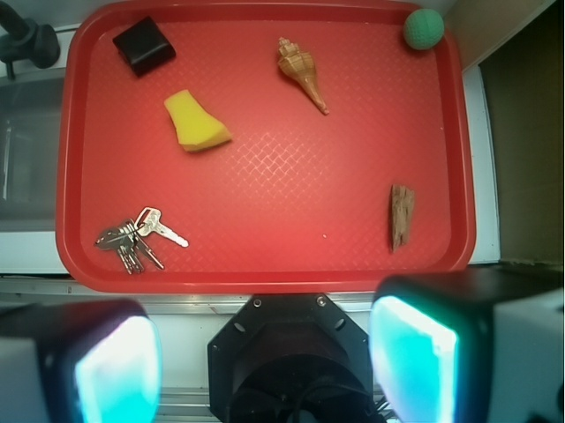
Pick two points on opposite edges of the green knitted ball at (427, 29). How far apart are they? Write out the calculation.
True span ≈ 4.2 cm
Opposite edges: (403, 29), (444, 29)
Apparent span = 444 - 403 = 41 px
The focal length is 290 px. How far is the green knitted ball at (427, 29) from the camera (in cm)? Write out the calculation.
Distance = focal length * true span / apparent span = 290 * 4.2 / 41 = 29.7 cm
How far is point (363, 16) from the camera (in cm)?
30.7
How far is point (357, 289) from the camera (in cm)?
28.3
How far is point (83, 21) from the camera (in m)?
0.30
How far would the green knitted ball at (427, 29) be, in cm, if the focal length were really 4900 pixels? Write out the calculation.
Distance = focal length * true span / apparent span = 4900 * 4.2 / 41 = 502.0 cm
